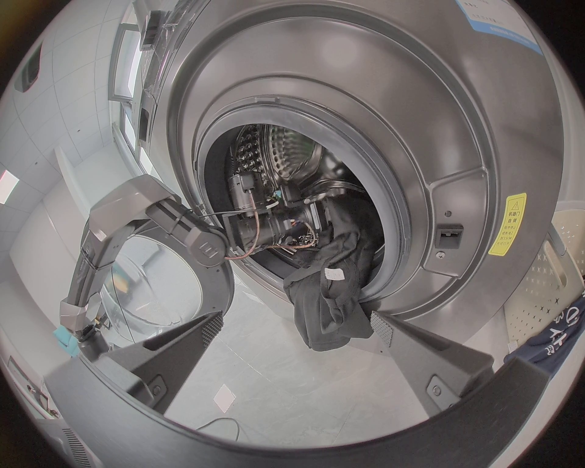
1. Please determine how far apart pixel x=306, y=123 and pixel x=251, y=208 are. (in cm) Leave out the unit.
15
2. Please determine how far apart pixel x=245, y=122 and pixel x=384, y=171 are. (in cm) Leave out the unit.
12
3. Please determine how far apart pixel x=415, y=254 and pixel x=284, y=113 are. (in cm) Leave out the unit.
16
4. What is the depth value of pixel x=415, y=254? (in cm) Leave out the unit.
12
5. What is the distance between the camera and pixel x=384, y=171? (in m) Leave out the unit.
0.09
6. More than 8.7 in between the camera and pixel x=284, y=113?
Nope.
